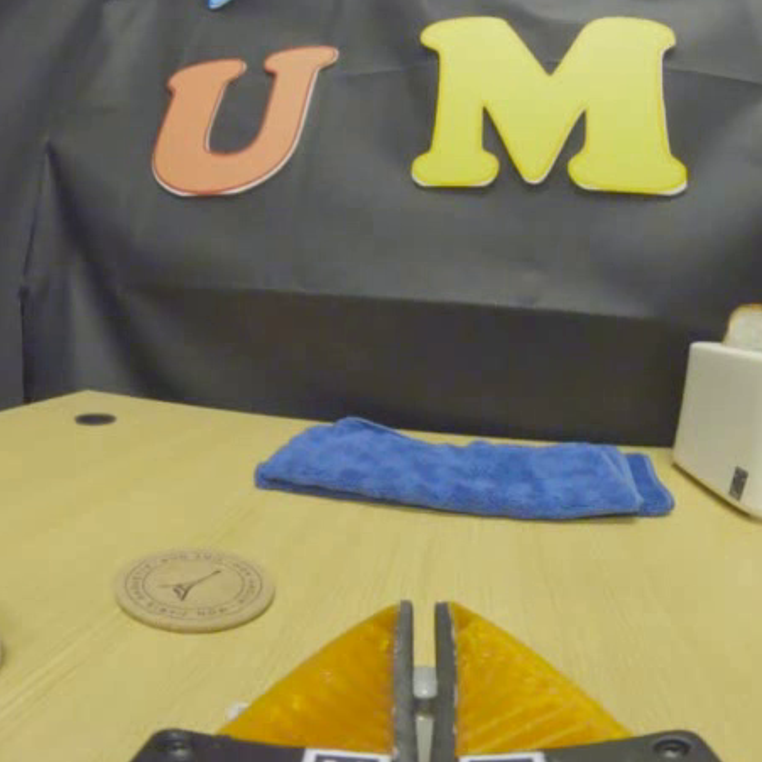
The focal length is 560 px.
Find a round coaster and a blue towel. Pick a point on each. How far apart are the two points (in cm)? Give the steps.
Round coaster: at (191, 590), depth ≈ 28.3 cm
Blue towel: at (355, 460), depth ≈ 52.0 cm
Difference across the image ≈ 9.4 cm
Depth difference = 52.0 - 28.3 = 23.7 cm
Total distance = sqrt(difference across the image^2 + depth difference^2) = sqrt(9.4^2 + 23.7^2) = 25.5 cm
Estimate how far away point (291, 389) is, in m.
0.84
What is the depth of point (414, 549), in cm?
37.5
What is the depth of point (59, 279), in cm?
89.0
